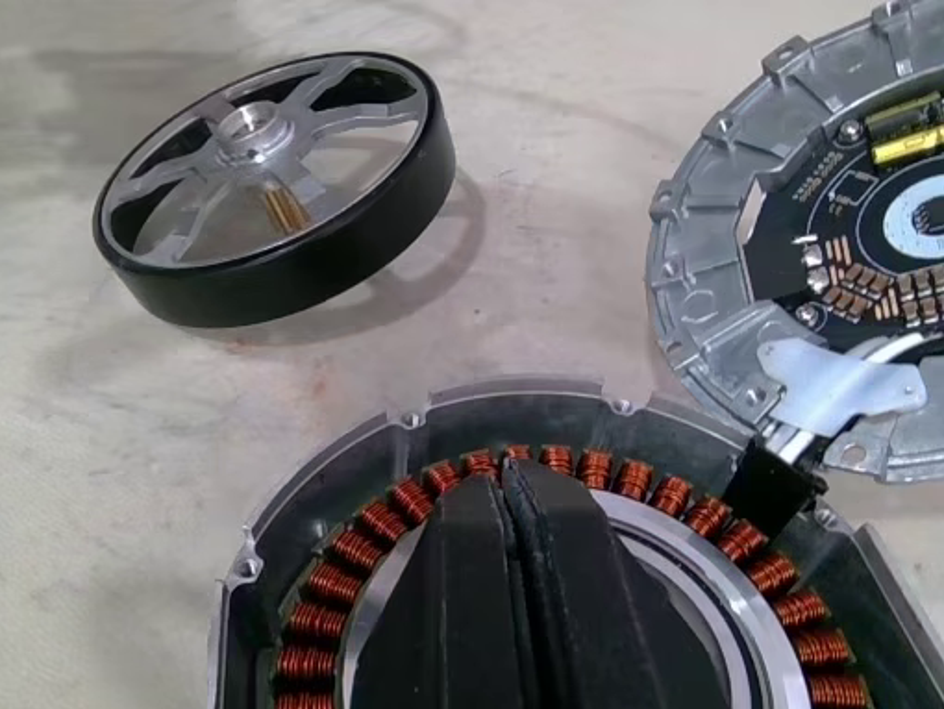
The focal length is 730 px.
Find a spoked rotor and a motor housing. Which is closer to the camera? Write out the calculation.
Spoked rotor: at (306, 260), depth ≈ 14.3 cm
Motor housing: at (313, 689), depth ≈ 9.5 cm
Comparison: 9.5 < 14.3
Closer to the camera: motor housing
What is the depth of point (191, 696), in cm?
11.1
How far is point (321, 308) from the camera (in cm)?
17.0
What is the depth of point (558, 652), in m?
0.062
